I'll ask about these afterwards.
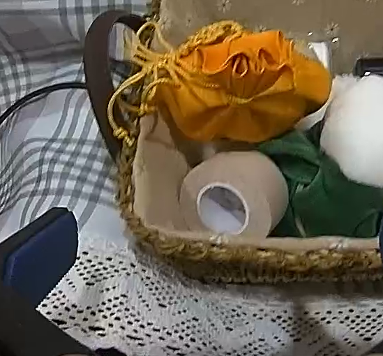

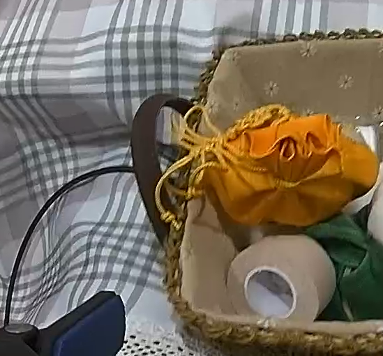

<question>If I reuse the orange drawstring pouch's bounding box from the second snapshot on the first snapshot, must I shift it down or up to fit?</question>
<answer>up</answer>
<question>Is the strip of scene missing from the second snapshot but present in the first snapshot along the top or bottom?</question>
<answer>bottom</answer>
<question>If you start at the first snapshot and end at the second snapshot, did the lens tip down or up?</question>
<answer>up</answer>
